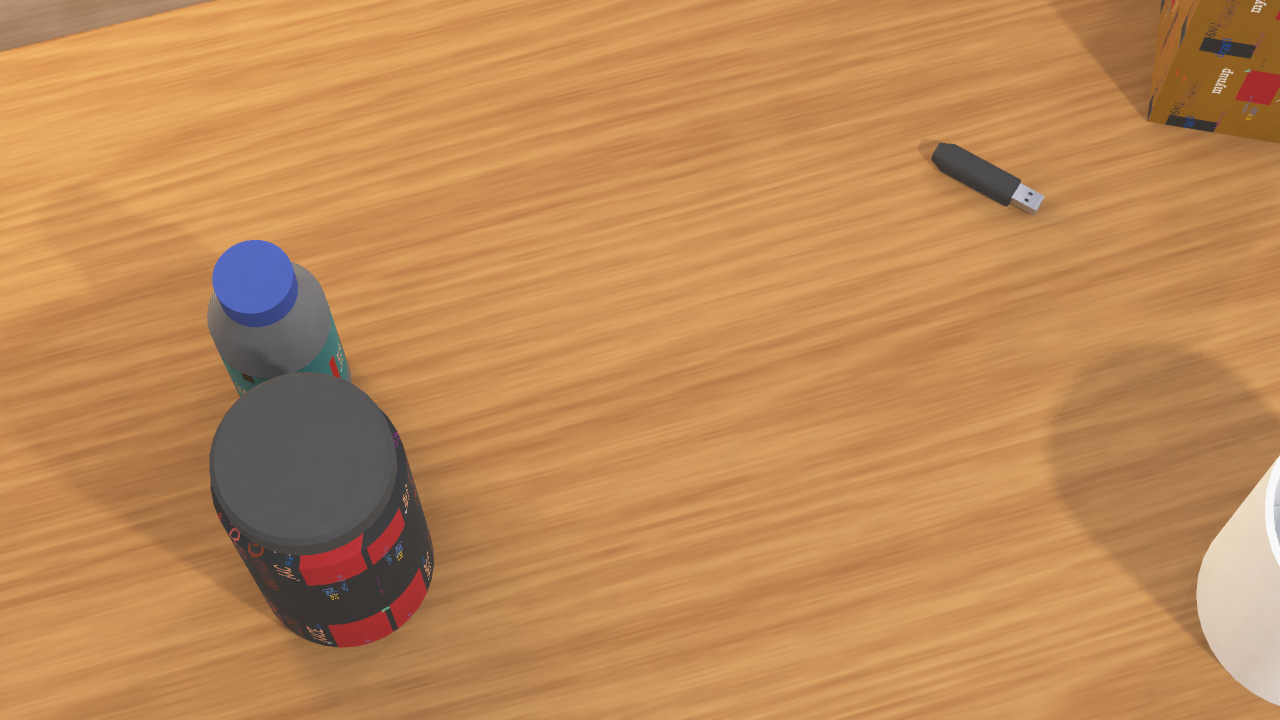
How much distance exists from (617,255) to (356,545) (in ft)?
0.724

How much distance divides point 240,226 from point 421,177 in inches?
3.16

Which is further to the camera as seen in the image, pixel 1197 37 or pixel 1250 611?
pixel 1197 37

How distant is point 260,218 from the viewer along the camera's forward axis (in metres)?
0.966

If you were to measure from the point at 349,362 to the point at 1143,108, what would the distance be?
14.24 inches

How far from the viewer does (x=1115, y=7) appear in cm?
100.3

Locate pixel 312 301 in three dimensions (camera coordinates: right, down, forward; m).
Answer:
(-0.125, -0.022, 0.857)

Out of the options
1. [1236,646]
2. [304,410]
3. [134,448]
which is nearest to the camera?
[304,410]

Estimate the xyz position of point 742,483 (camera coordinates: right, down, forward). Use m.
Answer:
(0.042, 0.051, 0.920)

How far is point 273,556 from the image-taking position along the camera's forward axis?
78.8 centimetres

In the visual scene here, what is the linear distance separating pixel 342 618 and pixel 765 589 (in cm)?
17.1

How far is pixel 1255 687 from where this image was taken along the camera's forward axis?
2.889 feet

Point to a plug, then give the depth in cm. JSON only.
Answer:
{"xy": [985, 177], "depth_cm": 95.8}

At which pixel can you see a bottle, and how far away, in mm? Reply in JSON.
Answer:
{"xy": [271, 317], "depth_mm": 836}

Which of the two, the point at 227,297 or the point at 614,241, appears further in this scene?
the point at 614,241

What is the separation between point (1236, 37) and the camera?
2.971 ft

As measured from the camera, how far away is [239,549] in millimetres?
803

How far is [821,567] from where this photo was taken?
2.975 feet

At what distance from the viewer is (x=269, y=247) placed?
33.02 inches
